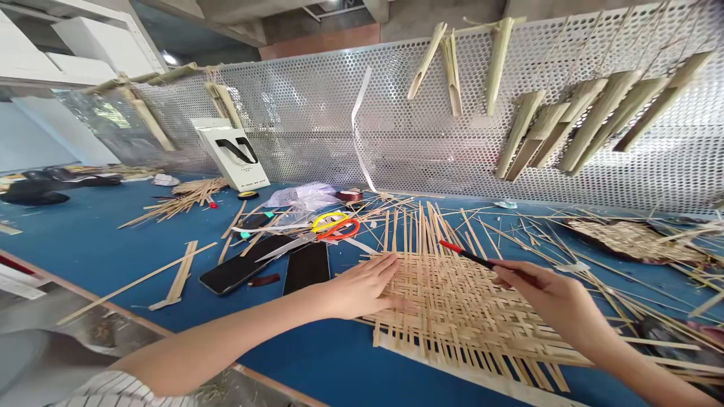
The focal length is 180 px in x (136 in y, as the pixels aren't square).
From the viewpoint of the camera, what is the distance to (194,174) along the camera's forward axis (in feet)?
3.476

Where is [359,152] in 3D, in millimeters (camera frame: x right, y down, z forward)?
(-19, -226, 595)

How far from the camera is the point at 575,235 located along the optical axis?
1.345 feet

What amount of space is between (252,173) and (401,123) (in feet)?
1.967

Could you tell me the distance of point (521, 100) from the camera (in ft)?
1.302

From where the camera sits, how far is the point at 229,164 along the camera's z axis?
62.5 centimetres

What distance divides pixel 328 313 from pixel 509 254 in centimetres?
36.6

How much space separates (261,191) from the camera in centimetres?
73.1

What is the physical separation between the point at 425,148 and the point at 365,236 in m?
0.471

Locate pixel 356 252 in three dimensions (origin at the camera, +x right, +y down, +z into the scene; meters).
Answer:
(-0.018, 0.136, 0.366)

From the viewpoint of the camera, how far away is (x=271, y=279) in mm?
316

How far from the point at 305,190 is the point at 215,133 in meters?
0.372

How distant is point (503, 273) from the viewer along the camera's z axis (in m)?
0.246

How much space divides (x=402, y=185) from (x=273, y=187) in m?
0.548

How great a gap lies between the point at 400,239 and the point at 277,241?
0.276 metres

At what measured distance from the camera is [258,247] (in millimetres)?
383

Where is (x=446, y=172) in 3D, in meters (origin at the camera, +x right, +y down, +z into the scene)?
(0.290, -0.145, 0.637)

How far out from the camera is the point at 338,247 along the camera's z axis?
385mm
